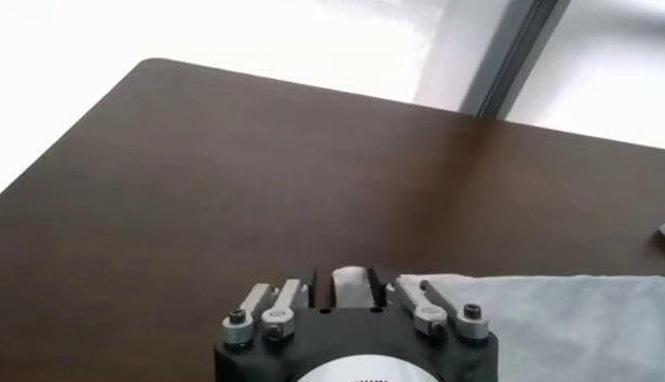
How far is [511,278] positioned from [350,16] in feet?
1.594

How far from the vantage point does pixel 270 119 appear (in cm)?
37.7

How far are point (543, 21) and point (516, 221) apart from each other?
0.446 m

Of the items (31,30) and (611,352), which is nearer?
(611,352)

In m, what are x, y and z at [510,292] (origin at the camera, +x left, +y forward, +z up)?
(-0.131, 0.260, -0.075)

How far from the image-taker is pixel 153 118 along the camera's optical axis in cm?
33.9

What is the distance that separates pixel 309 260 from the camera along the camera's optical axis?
0.249m

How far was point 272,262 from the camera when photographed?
241 mm

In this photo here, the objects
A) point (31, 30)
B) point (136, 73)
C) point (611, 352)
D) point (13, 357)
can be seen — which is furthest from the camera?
point (31, 30)

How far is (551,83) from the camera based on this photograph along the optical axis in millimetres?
678

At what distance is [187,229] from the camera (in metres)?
0.247

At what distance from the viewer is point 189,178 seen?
287mm

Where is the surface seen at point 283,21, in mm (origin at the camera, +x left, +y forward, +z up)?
(81, 580, 278)

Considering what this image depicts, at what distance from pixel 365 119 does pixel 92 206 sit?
28.3 centimetres

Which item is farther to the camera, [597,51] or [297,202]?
[597,51]

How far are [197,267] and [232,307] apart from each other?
0.037 m

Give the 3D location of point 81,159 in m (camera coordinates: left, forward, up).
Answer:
(0.200, 0.279, 0.025)

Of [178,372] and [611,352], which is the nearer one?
[178,372]

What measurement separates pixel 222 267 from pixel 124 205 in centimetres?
8.9

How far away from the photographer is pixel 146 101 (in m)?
0.359

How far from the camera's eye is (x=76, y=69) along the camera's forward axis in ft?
1.995

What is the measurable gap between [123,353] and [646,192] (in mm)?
535

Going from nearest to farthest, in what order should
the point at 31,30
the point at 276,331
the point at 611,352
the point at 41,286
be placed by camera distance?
the point at 276,331 → the point at 41,286 → the point at 611,352 → the point at 31,30
